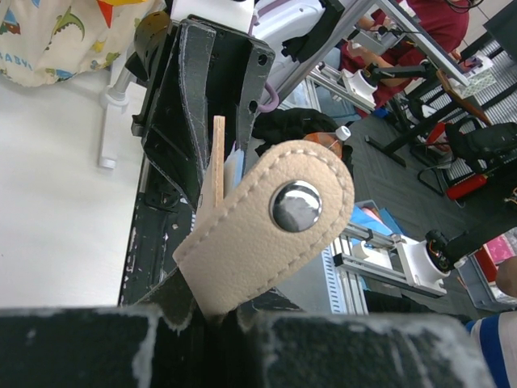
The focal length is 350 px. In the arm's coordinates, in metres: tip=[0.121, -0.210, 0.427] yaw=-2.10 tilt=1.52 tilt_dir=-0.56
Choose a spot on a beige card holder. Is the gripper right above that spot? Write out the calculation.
Beige card holder: pixel (240, 254)
Where the gripper would land: (60, 377)
Offset right in the image ≈ -0.027 m, after correcting for the viewing angle (in raw pixels, the point is right of the landing spot)
Offset up in the image ≈ -0.039 m, after correcting for the viewing angle (in raw pixels, the point is above the landing spot)
Image right, in the arm's axes = (cos(yaw), sin(yaw)) = (cos(-2.10), sin(-2.10)) = (-0.505, -0.863)
Image up, in the arm's axes = (-sin(yaw), cos(yaw)) = (0.863, -0.505)
Move = offset right · image right + offset up · image up = -0.027 · (-0.505, -0.863) + (-0.039) · (0.863, -0.505) = (-0.020, 0.043) m
New position = tip + move = (0.121, -0.210) + (-0.020, 0.043) = (0.101, -0.167) m
Length of the move = √((-0.020)² + 0.043²) = 0.047 m
Lined up (within 0.02 m)? 0.047 ≥ 0.02, so no
